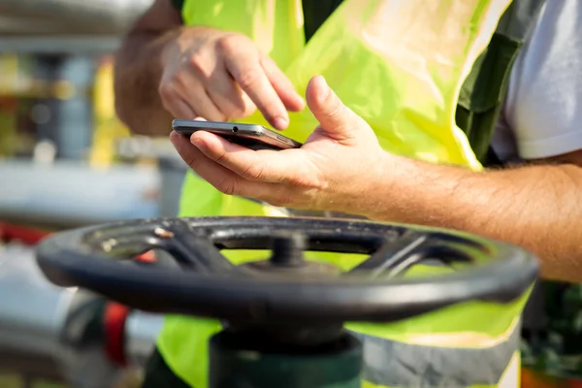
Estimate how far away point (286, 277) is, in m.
0.55
